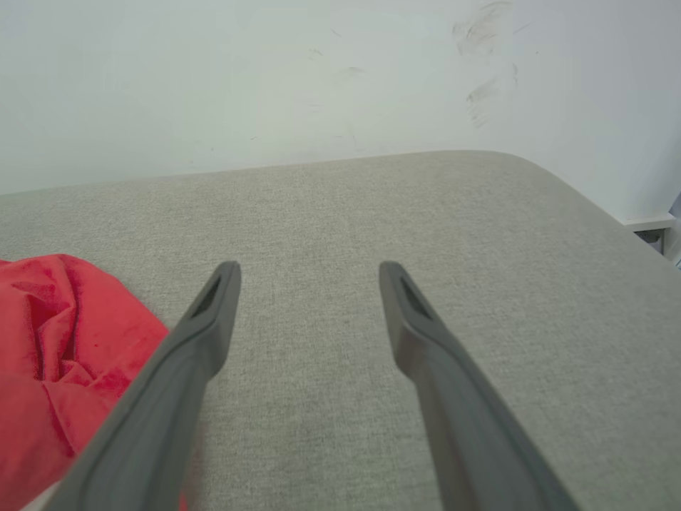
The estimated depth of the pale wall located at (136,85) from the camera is 47.6 centimetres.
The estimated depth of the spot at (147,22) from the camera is 43.4 centimetres.
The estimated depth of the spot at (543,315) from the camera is 23.6 centimetres.
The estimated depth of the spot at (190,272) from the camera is 25.3 centimetres.
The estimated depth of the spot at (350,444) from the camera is 17.2 centimetres.
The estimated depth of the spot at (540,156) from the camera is 66.7 centimetres.
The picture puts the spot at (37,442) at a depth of 11.2 centimetres.
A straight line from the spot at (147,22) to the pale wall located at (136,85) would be 8.6 centimetres long.
